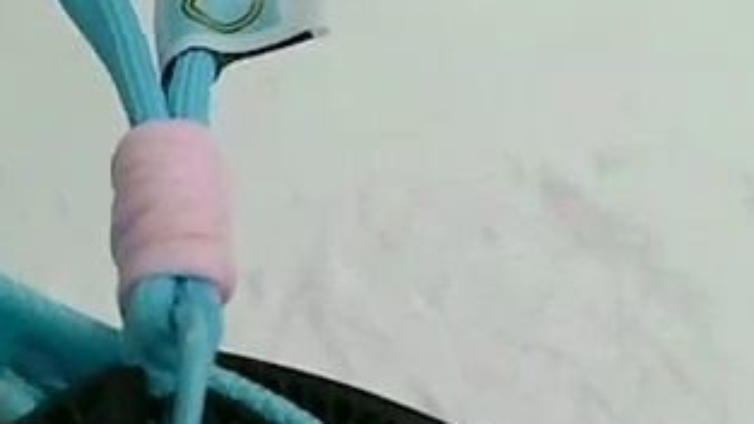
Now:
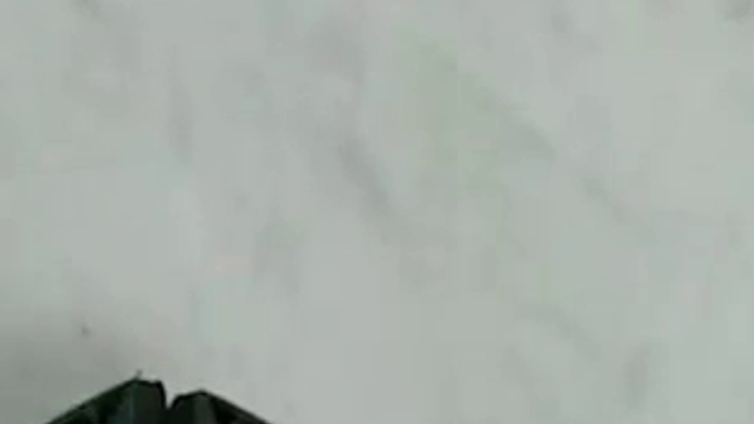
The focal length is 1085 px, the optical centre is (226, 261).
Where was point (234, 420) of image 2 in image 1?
on the gripper
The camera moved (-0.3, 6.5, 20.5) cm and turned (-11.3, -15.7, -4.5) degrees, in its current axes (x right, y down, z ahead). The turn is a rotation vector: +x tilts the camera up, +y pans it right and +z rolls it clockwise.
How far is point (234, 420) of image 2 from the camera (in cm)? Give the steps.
Same point in image 1: it moves with the camera, so can't triangulate
Depth ≈ 12.8 cm
